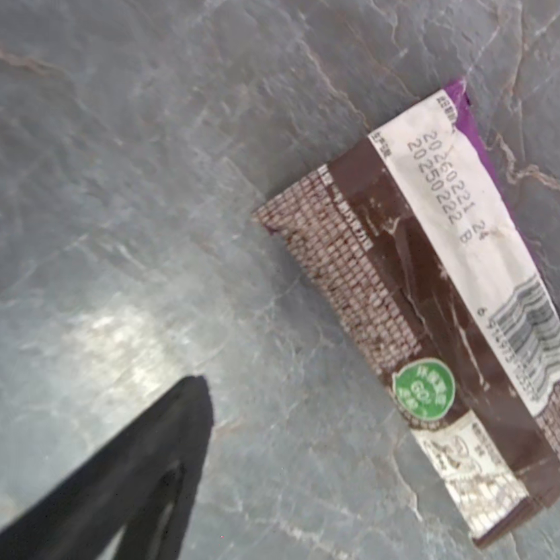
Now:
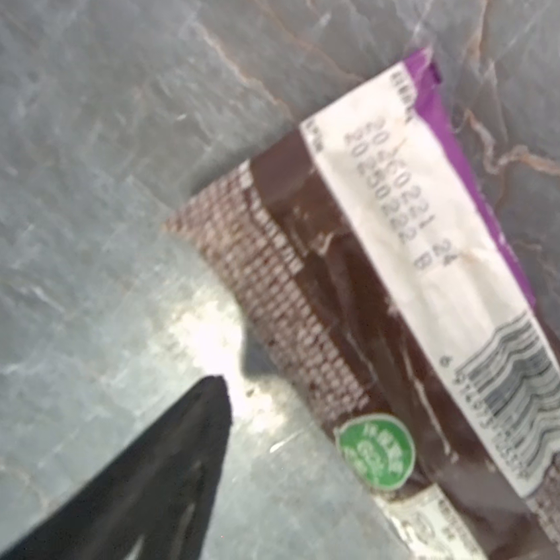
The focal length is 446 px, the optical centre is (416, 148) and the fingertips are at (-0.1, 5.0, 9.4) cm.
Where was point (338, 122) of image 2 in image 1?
[402, 133]
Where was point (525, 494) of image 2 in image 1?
[535, 414]
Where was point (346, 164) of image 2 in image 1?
[408, 165]
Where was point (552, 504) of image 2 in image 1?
[554, 421]
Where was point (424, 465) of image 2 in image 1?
[463, 396]
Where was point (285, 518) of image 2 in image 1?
[311, 462]
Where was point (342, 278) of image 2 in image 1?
[405, 251]
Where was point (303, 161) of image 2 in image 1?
[376, 162]
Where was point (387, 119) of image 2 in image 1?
[439, 131]
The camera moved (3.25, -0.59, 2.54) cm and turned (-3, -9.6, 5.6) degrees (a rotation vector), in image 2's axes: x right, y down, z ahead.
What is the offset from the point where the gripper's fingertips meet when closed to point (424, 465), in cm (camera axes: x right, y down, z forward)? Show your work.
Match in image 1: (463, 396)
Lens distortion: small
With the camera's turn undone = (463, 396) rotated by (3, 9.6, -5.6) degrees = (562, 365)
Shift in x = 562 − 424 = 138 px
Pixels from centre = 562 − 416 = 146 px
Depth = (focal length × move right − pixels from centre × move ahead) / shift = (446 × 3.25 − 146 × 2.54) / 138 = (1449.5 − 370.84) / 138 = 1078.66 / 138 = 7.8 cm
Right of the camera ≈ 0.1 cm
Down from the camera ≈ 5.2 cm
Offset = (right, down, depth) − fingertips = (0.1, 5.2, 7.8) − (-0.1, 5.0, 9.4) = (0.2, 0.2, -1.6) cm
Between the fingers? yes
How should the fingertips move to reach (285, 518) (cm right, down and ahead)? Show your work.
Match in image 1: (311, 462)
Lens distortion: small
With the camera's turn undone = (311, 462) rotated by (3, 9.6, -5.6) degrees = (418, 428)
Shift in x = 418 − 285 = 133 px
Pixels from centre = 418 − 416 = 2 px
Depth = (focal length × move right − pixels from centre × move ahead) / shift = (446 × 3.25 − 2 × 2.54) / 133 = (1449.5 − 5.08) / 133 = 1444.42 / 133 = 10.9 cm
Right of the camera ≈ -3.2 cm
Down from the camera ≈ 8.5 cm
Offset = (right, down, depth) − fingertips = (-3.2, 8.5, 10.9) − (-0.1, 5.0, 9.4) = (-3.1, 3.5, 1.5) cm
Between the fingers? no
